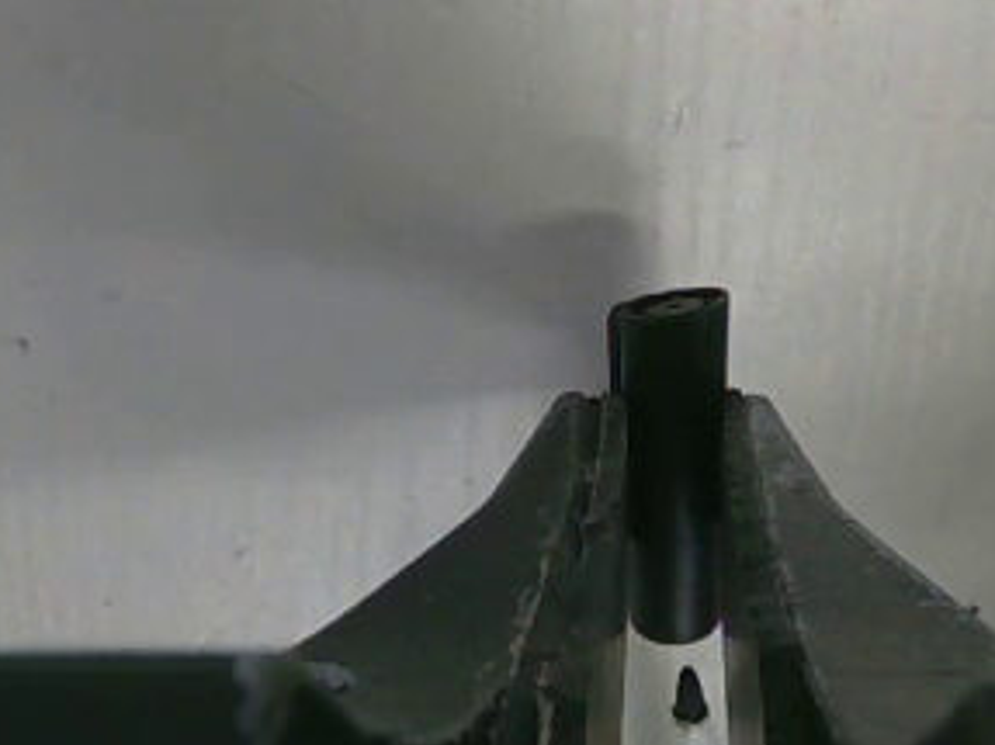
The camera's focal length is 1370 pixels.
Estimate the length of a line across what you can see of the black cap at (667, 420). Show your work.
True size ≈ 4.0 cm
Edge pixels: (667, 292), (667, 642)
Size in pixels = 642 - 292 = 350 px
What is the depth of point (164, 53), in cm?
13.5
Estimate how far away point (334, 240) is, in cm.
14.8
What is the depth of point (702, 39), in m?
0.151
